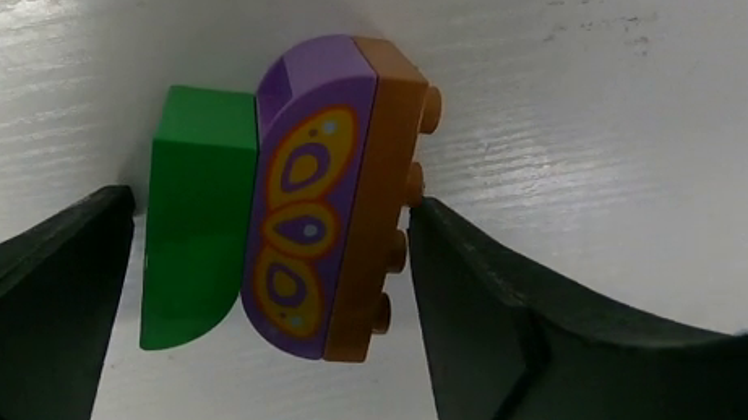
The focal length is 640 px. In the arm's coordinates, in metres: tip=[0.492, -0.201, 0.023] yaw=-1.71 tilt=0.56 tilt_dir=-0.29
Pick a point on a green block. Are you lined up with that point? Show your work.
Green block: pixel (203, 146)
Spot straight below the gripper: (266, 206)
Error right in the picture ≈ -0.013 m
Error up in the picture ≈ 0.025 m
Picture right, in the arm's axes = (cos(yaw), sin(yaw)) = (cos(-1.71), sin(-1.71)) = (-0.139, -0.990)
Picture up, in the arm's axes = (-sin(yaw), cos(yaw)) = (0.990, -0.139)
Move = error right · picture right + error up · picture up = -0.013 · (-0.139, -0.990) + 0.025 · (0.990, -0.139) = (0.027, 0.009) m
Goal = tip + move = (0.492, -0.201) + (0.027, 0.009) = (0.519, -0.192) m
Distance to move = √(0.027² + 0.009²) = 0.028 m
Lined up (within 0.02 m)? 0.028 ≥ 0.02, so no
